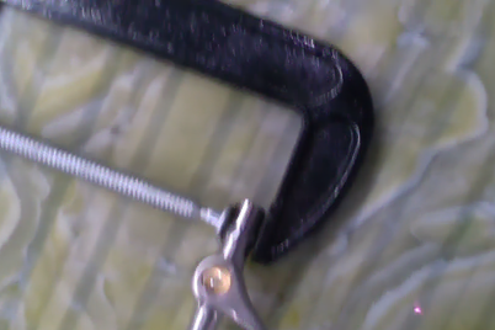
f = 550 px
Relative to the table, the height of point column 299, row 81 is 0.015 m.
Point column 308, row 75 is 0.015 m above the table.
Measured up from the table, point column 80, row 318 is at 0.000 m.
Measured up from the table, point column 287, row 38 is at 0.015 m.
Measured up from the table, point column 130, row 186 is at 0.021 m.
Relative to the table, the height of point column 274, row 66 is 0.015 m.
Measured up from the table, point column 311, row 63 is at 0.015 m.
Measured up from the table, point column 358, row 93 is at 0.015 m.
